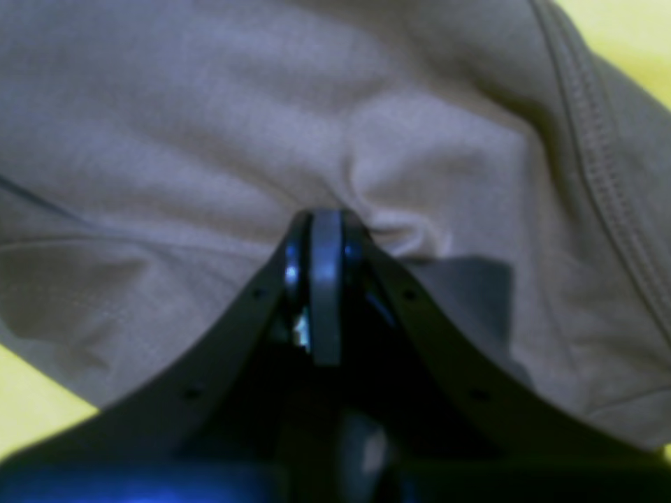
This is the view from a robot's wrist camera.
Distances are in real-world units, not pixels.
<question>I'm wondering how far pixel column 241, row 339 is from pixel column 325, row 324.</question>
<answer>3 centimetres</answer>
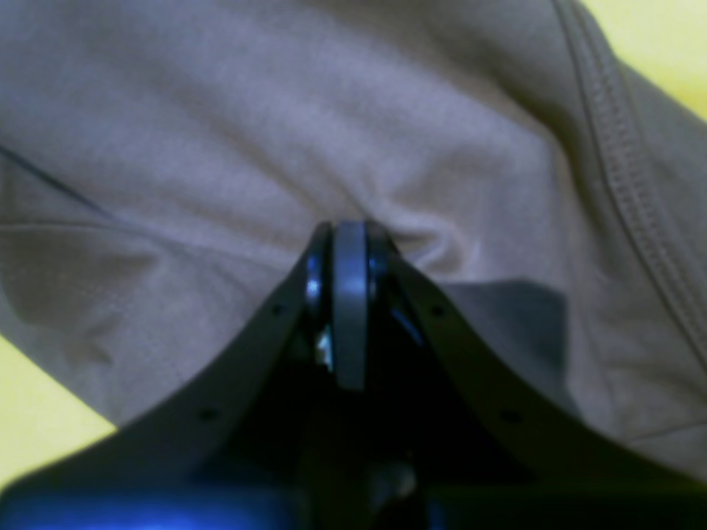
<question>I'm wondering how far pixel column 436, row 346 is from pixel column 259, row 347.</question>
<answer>3 centimetres</answer>
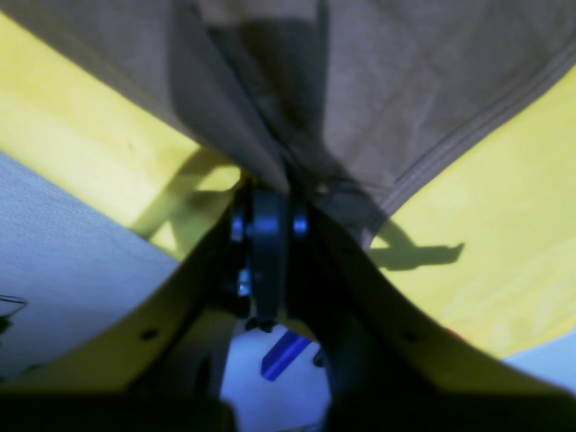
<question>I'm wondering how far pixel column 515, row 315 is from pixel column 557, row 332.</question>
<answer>5 centimetres</answer>
